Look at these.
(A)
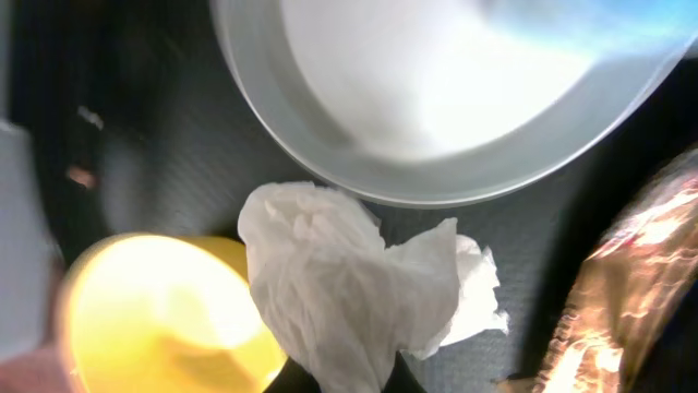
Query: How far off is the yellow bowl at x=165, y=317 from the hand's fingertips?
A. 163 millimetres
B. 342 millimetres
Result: A
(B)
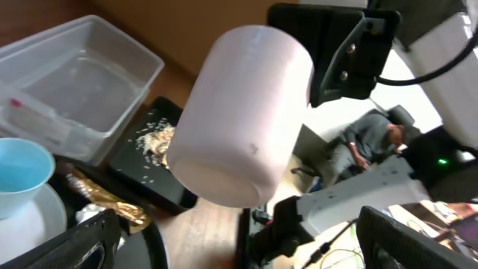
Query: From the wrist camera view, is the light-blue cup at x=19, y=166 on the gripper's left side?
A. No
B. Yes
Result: B
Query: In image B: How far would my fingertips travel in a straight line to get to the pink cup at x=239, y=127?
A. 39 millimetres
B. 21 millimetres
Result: A
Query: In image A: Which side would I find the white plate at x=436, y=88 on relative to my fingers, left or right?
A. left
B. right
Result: B
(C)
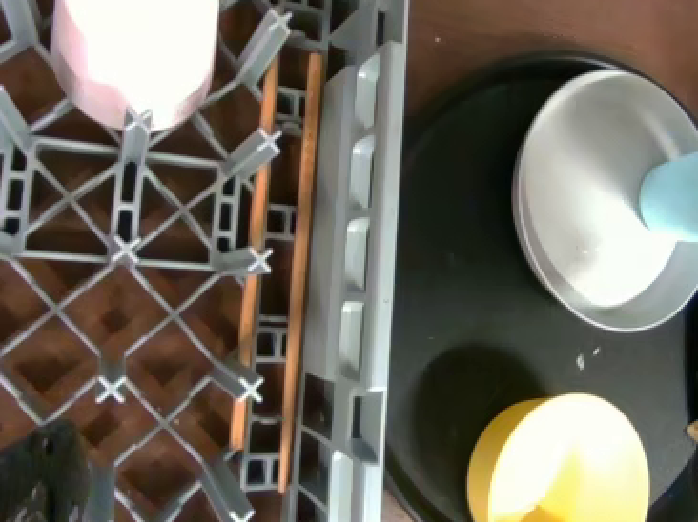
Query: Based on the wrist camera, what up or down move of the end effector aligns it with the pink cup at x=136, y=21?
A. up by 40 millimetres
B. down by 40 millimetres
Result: A
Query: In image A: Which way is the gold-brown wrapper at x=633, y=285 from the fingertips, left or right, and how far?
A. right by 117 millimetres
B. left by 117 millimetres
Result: A
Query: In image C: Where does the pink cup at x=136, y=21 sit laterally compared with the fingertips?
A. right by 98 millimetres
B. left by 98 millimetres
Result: B
